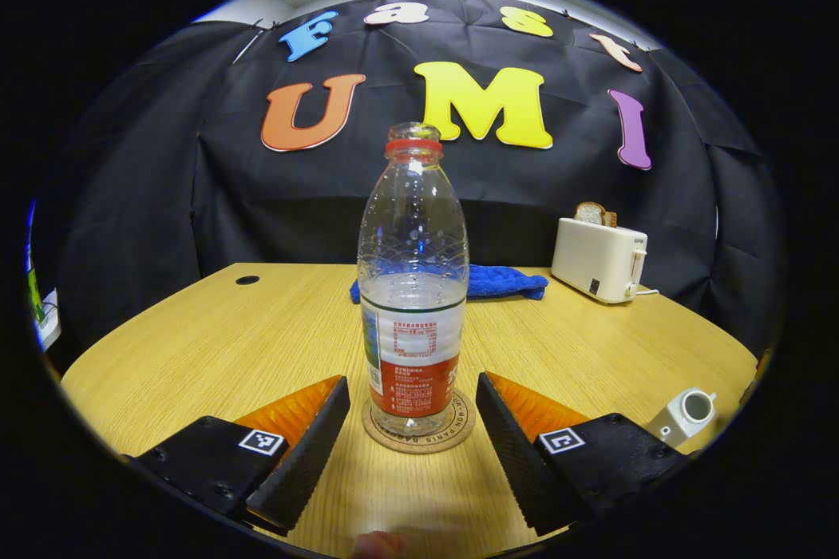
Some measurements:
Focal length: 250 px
**How much distance separates the camera from the coaster near <449, 436>? (in millimetres) Format: JSON**
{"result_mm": 143}

**What is the depth value of the bottle near <413, 240>? (in millimetres) Format: JSON**
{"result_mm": 106}

**How much is the distance from the coaster near <449, 436> to the bottle near <413, 240>? (in millimetres) Format: JSON**
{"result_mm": 148}

**What's the grasp width for the bottle near <413, 240>? (in millimetres) Format: JSON**
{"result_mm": 52}

